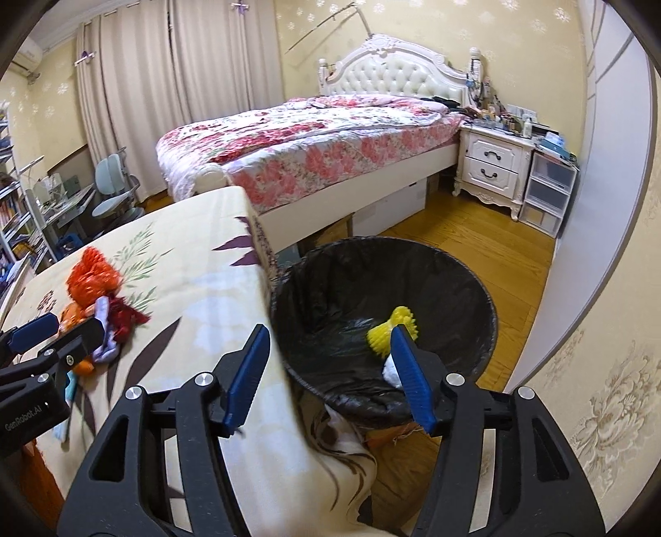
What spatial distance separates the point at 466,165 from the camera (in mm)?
1476

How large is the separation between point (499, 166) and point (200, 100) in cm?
294.3

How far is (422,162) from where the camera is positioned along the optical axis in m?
1.279

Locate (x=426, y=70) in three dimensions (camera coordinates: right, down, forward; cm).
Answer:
(79.6, -164.6, 154.5)

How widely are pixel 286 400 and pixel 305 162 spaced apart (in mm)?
794

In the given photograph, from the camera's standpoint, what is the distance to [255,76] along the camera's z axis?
93.25 inches

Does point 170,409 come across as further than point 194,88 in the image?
No

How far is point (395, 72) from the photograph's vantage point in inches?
68.91

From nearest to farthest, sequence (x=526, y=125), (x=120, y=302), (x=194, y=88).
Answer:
(x=120, y=302), (x=526, y=125), (x=194, y=88)

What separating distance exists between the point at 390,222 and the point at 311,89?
96.38 inches

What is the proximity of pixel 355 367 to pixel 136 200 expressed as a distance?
3.013 m

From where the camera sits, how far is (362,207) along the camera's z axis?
1.127 metres

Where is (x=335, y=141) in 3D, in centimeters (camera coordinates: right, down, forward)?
(1.6, -45.5, 84.9)

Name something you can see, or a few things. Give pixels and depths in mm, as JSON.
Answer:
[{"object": "black-lined bin", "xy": [475, 289], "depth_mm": 290}]

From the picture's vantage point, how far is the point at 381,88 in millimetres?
1949

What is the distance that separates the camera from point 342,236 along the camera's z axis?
3.912 feet

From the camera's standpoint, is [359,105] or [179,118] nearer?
[359,105]

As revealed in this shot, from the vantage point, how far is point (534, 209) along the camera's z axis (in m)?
1.263
